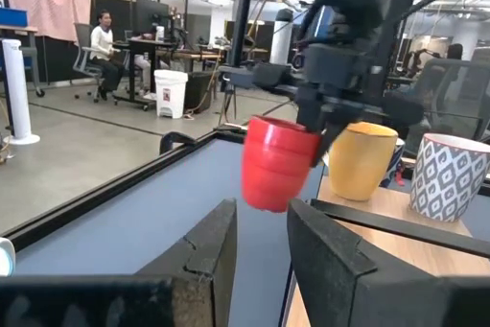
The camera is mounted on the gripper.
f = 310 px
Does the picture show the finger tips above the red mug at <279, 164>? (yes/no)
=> no
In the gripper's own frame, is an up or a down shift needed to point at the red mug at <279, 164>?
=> down
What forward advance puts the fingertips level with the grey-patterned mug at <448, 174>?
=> 26.9 cm
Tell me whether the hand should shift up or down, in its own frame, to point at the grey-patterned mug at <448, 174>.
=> down
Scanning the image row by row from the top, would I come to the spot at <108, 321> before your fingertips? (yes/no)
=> no
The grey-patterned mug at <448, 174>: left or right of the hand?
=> right
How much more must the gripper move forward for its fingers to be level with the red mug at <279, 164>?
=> 23.2 cm
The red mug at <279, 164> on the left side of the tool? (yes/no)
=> no
